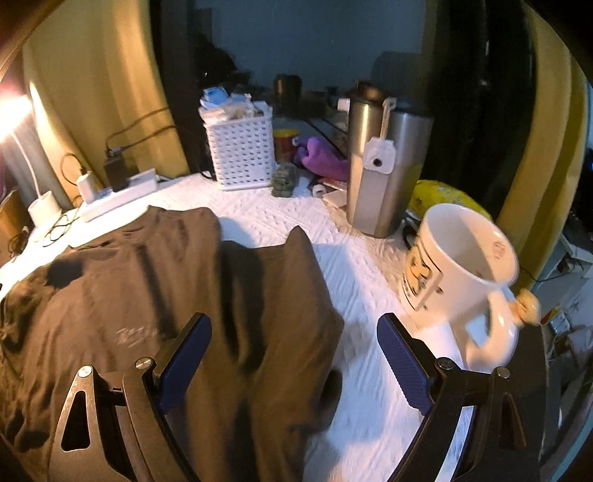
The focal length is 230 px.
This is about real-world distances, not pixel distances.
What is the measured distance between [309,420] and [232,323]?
9.7cm

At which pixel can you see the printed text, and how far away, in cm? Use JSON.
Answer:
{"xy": [137, 336], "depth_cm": 16.7}

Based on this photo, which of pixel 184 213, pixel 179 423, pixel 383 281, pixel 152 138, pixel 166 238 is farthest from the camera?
pixel 152 138

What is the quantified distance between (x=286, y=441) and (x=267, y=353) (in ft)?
0.231

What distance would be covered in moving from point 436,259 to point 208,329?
15.2 cm

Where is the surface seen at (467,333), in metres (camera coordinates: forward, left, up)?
(0.145, -0.145, -0.066)

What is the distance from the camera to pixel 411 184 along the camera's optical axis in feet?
0.679

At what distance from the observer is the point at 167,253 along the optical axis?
239mm

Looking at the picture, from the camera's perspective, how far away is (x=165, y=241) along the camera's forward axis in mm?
253

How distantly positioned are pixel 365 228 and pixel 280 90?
0.523 metres

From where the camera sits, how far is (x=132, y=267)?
22.6 cm

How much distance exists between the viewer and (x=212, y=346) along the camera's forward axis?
15.9 cm

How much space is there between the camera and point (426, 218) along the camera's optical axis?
16.0 cm

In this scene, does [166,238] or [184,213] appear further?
[184,213]

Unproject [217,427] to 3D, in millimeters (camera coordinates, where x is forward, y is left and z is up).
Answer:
(114, 52, -114)

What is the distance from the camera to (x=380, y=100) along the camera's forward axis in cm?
15.1

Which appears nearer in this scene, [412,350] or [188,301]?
[412,350]

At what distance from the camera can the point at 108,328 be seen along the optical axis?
0.169m
